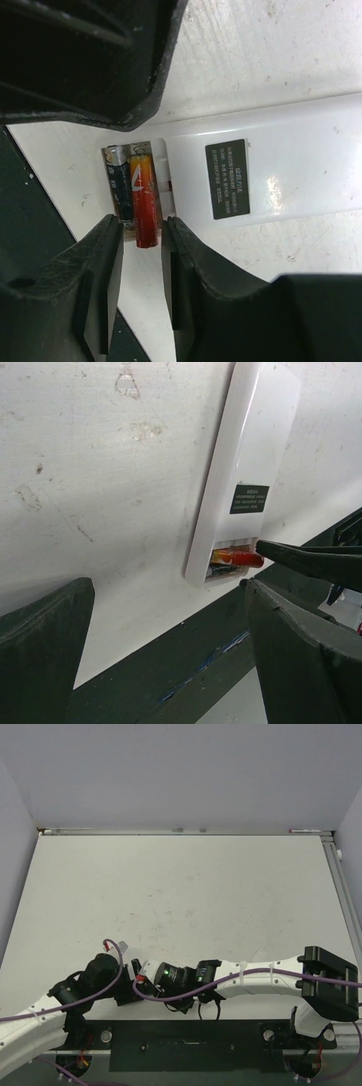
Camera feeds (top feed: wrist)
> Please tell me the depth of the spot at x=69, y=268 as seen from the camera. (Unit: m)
0.082
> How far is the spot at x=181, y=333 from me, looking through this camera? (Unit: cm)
8.7
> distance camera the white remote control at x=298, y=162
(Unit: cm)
14.8
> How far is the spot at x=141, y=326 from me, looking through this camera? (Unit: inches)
8.1
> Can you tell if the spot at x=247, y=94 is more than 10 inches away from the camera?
no
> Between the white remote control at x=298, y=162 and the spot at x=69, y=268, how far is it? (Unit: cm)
10.8
